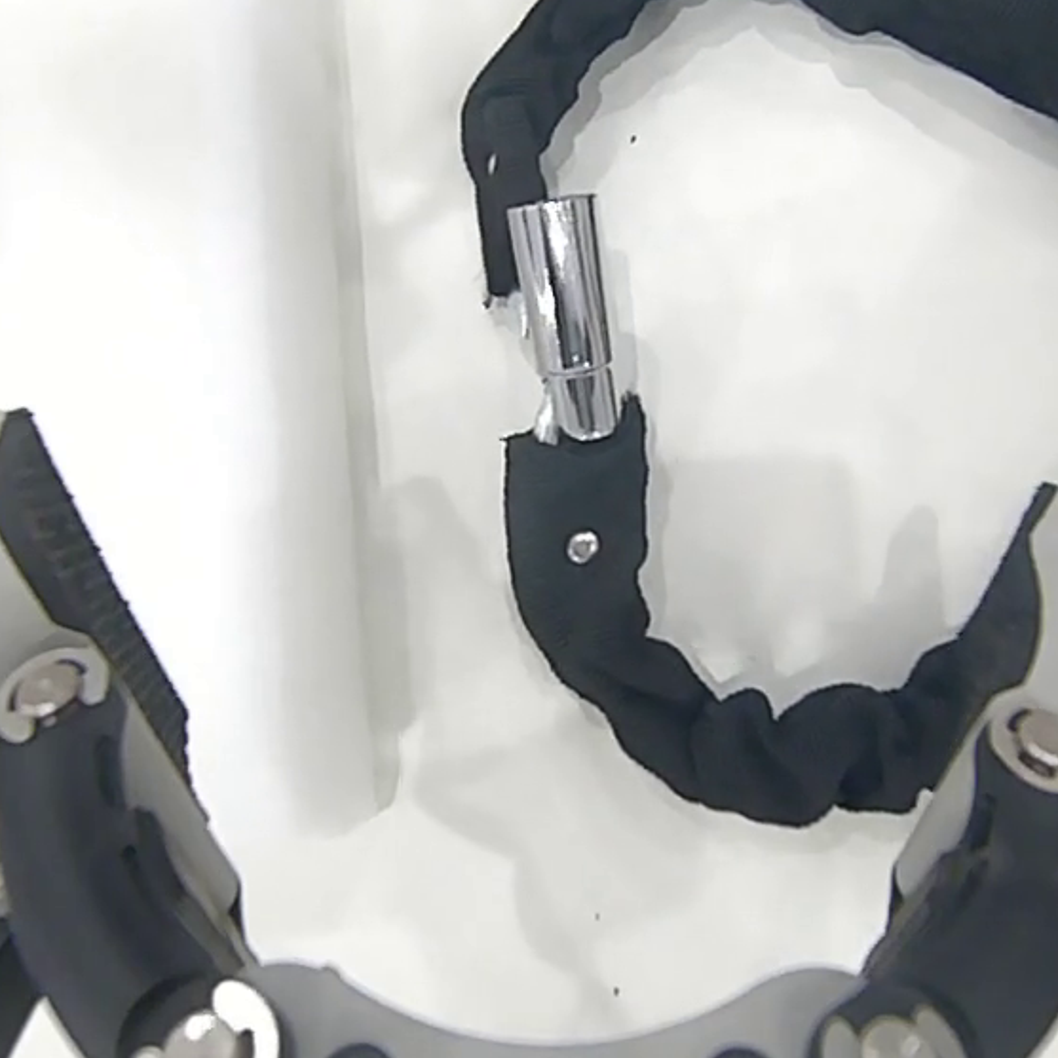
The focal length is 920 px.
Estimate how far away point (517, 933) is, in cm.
19.6
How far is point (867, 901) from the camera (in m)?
0.188
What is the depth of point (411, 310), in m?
0.230
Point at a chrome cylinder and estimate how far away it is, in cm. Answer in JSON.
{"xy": [568, 320], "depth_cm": 18.4}
